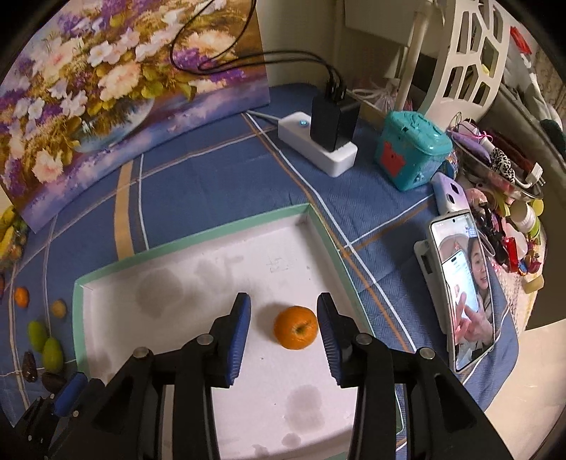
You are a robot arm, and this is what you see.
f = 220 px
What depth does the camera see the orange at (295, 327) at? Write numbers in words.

Six inches

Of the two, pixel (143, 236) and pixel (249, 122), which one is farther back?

Pixel (249, 122)

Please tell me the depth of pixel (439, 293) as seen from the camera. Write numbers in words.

Seven inches

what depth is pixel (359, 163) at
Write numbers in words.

Eleven inches

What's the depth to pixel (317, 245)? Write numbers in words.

Eight inches

